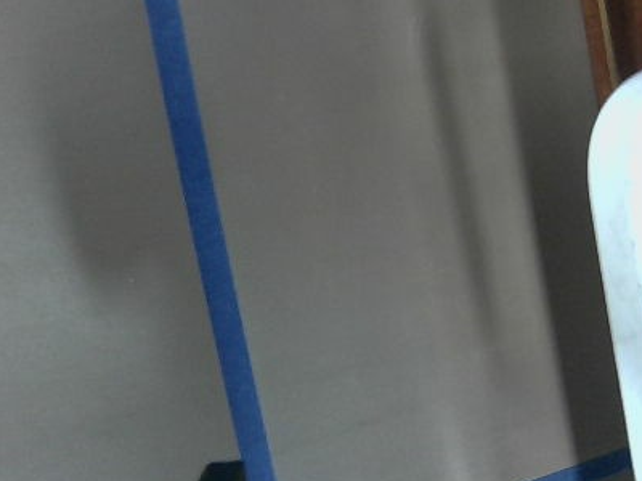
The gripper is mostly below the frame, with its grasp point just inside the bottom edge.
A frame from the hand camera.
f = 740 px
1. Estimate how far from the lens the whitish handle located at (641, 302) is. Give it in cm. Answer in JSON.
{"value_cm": 14.1}
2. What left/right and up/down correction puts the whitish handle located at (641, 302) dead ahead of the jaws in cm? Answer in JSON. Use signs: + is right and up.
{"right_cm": 3.1, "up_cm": 4.2}
